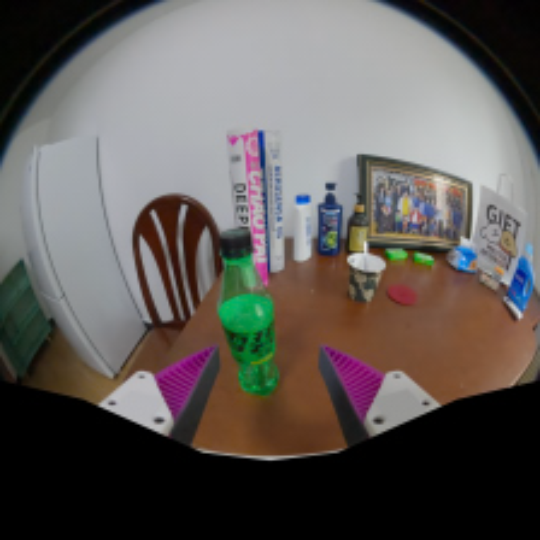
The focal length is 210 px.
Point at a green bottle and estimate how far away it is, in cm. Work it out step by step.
Pixel: (244, 307)
Opposite edges: (223, 320), (271, 305)
Apparent size = sqrt((271 - 223)^2 + (320 - 305)^2) = 50 px
Real size: about 5.2 cm
Depth = focal length * real size / apparent size = 210 * 5.2 / 50 = 21.8 cm
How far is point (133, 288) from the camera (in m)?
1.20
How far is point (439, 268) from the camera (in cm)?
57.6
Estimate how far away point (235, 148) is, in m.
0.38
